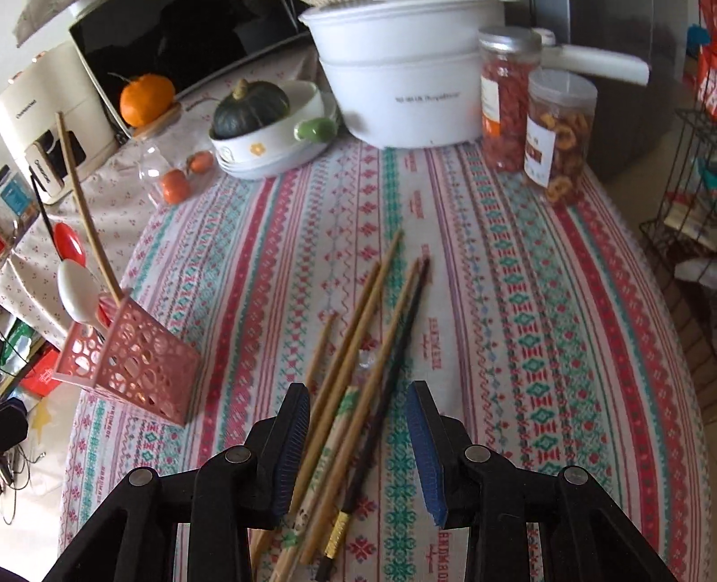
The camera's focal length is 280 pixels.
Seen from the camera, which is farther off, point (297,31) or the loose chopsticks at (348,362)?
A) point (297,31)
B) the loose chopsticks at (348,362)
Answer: A
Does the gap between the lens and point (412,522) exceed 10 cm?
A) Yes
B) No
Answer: A
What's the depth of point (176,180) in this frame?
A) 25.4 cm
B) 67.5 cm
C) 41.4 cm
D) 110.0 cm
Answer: C
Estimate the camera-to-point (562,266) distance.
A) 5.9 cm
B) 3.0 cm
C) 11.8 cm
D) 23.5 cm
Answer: D
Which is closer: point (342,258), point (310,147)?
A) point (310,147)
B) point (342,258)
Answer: B
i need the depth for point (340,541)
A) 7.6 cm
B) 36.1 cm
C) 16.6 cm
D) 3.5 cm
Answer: C
